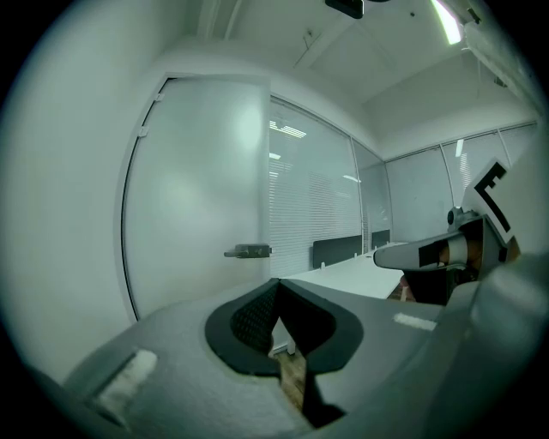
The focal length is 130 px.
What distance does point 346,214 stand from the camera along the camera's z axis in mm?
1245

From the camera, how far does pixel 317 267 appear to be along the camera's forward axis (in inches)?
38.06

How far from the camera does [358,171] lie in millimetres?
1426

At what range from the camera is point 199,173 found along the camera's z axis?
2.166 ft

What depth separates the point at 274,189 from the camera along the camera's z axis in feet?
2.907

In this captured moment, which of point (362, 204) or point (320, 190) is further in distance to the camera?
point (362, 204)

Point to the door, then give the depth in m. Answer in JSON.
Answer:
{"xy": [198, 189], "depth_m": 0.657}

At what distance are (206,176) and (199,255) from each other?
45.2cm

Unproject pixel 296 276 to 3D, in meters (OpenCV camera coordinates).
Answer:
(0.146, 0.420, 0.865)

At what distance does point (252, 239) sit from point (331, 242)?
675 mm

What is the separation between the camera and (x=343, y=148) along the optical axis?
131.8cm

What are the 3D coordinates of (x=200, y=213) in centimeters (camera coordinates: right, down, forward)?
(-41.9, -2.5, 65.9)

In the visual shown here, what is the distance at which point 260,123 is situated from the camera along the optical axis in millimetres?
849

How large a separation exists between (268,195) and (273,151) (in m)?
0.348

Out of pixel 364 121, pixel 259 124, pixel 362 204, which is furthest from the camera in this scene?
pixel 364 121

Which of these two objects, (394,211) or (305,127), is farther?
(394,211)

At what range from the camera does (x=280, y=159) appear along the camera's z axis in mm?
919

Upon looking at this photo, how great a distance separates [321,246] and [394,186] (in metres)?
2.226
